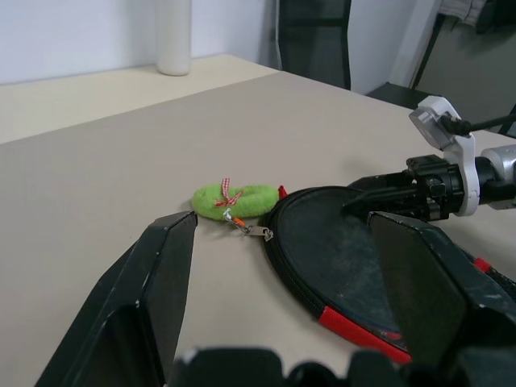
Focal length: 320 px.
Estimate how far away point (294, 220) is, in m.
0.301
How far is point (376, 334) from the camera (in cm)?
21.1
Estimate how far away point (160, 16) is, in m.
0.643
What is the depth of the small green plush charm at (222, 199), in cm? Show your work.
Actual size ≈ 8.6 cm
Opposite edges: (191, 202), (278, 194)
Size in the image = √((278 − 191)² + (202 − 194)²) = 87 px
Distance from the camera = focal length × actual size / size in the image = 320 × 8.6 / 87 = 31.6 cm
